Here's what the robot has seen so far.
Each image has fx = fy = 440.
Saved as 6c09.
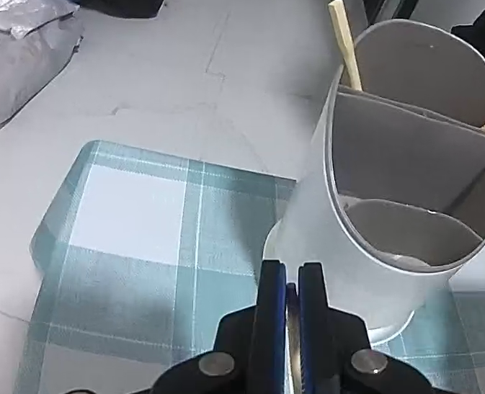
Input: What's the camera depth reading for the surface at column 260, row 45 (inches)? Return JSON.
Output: {"estimate_in": 52.8}
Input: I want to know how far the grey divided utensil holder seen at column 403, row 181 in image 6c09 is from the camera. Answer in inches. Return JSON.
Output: {"estimate_in": 9.7}
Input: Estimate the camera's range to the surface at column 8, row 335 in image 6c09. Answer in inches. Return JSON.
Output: {"estimate_in": 24.1}
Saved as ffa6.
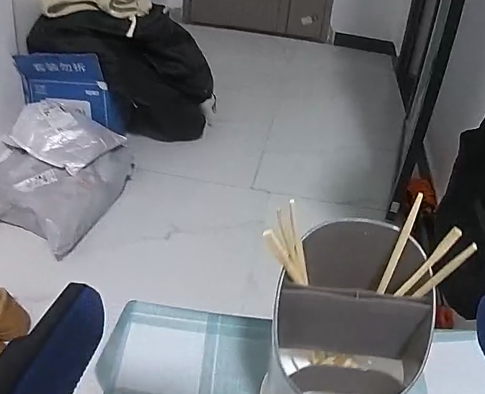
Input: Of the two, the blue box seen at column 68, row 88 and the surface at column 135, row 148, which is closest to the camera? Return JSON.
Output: {"estimate": "blue box seen at column 68, row 88"}
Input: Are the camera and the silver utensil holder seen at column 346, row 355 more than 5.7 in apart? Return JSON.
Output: {"estimate": true}
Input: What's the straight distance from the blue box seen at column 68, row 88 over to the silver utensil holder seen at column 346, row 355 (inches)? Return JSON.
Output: {"estimate_in": 45.5}
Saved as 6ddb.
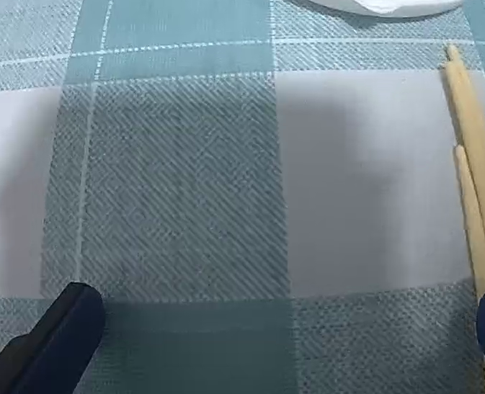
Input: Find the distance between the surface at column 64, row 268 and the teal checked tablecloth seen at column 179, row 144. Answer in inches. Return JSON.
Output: {"estimate_in": 2.0}
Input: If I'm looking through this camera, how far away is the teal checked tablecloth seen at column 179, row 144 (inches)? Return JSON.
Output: {"estimate_in": 5.2}
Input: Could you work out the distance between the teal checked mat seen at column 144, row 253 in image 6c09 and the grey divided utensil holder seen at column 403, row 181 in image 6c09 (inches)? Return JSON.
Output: {"estimate_in": 6.8}
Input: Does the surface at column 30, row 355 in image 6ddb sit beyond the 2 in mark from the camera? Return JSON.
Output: {"estimate": true}
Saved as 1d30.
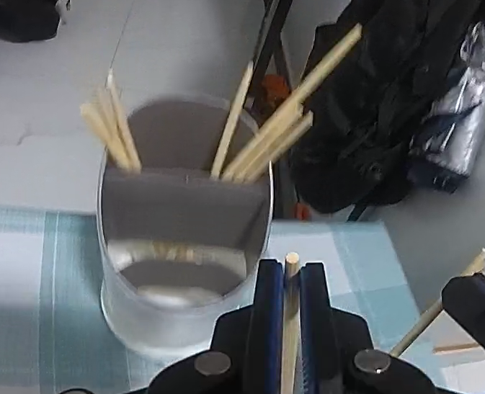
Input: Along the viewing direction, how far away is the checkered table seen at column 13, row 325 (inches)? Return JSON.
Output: {"estimate_in": 12.7}
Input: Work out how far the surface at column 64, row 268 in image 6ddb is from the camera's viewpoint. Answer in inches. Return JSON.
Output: {"estimate_in": 4.8}
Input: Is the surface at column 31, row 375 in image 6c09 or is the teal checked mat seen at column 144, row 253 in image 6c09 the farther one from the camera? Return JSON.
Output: {"estimate": "teal checked mat seen at column 144, row 253 in image 6c09"}
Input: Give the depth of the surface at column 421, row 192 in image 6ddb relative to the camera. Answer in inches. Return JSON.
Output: {"estimate_in": 4.9}
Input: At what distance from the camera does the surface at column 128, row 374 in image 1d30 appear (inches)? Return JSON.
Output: {"estimate_in": 12.9}
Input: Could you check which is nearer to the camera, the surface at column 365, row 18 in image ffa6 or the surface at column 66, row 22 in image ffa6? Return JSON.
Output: {"estimate": "surface at column 66, row 22 in image ffa6"}
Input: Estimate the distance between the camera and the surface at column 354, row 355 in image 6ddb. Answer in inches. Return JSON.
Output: {"estimate_in": 4.3}
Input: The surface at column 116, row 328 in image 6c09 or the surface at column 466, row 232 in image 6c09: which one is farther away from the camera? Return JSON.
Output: {"estimate": "surface at column 116, row 328 in image 6c09"}
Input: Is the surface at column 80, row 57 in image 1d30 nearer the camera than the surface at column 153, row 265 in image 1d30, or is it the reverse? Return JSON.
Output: {"estimate": "surface at column 153, row 265 in image 1d30"}
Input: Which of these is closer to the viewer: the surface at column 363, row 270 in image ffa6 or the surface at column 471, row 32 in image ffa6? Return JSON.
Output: {"estimate": "surface at column 363, row 270 in image ffa6"}
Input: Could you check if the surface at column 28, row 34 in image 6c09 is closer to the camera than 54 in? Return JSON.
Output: {"estimate": true}
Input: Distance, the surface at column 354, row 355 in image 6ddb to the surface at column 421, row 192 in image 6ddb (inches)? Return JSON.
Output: {"estimate_in": 2.0}
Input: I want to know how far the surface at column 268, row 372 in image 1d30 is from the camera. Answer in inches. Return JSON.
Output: {"estimate_in": 3.1}
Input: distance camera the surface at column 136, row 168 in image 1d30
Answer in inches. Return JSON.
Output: {"estimate_in": 11.0}
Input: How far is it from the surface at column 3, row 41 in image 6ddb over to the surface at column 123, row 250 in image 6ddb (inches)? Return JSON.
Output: {"estimate_in": 3.9}
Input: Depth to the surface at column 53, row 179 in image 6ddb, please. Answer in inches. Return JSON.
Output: {"estimate_in": 5.1}
